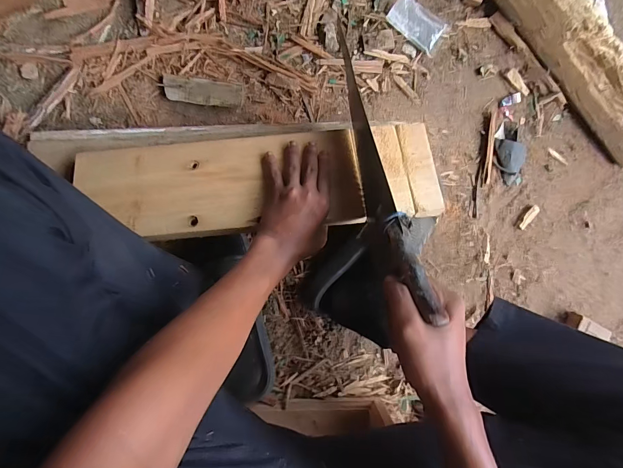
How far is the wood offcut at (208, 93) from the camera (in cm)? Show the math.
Endpoints: (163, 86), (244, 97)
Real span: about 12.8 cm
Span in the image = sqrt((244 - 163)^2 + (97 - 86)^2) = 82 px
Focal length: about 350 px
Depth = focal length * real span / span in the image = 350 * 12.8 / 82 = 54.6 cm
